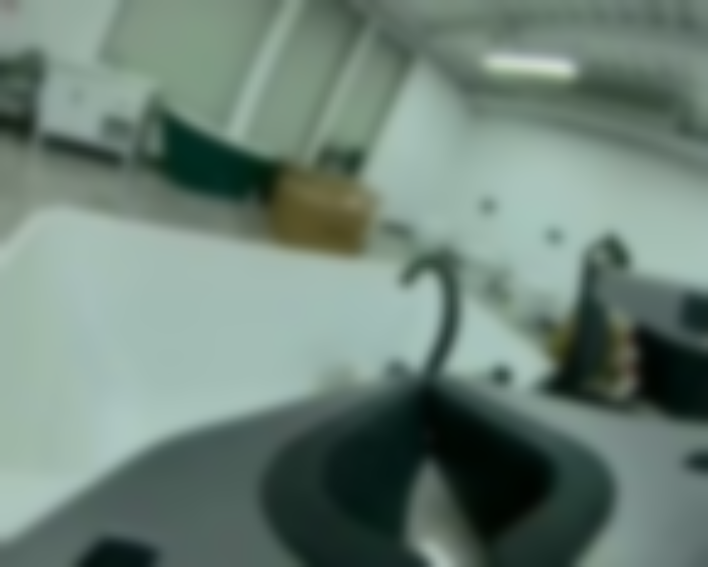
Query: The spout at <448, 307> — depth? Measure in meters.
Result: 0.39
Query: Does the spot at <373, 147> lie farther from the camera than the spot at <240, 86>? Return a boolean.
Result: True
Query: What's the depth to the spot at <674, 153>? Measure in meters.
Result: 1.71
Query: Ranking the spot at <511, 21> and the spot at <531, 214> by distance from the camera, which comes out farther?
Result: spot at <531, 214>
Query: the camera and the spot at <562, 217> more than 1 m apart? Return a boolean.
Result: True
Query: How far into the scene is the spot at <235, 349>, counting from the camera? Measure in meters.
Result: 0.99
